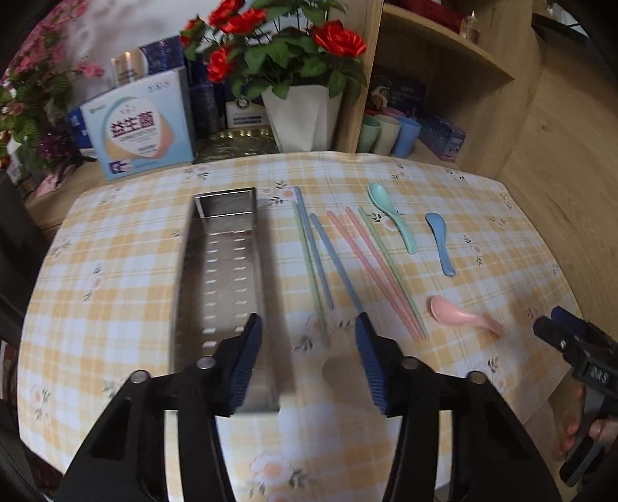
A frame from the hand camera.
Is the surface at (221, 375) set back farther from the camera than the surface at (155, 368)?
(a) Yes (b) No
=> b
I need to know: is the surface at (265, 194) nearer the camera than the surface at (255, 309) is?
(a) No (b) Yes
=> a
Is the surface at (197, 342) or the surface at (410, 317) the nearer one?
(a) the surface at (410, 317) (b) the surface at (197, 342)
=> b
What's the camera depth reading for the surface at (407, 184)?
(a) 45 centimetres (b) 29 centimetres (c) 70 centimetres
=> a
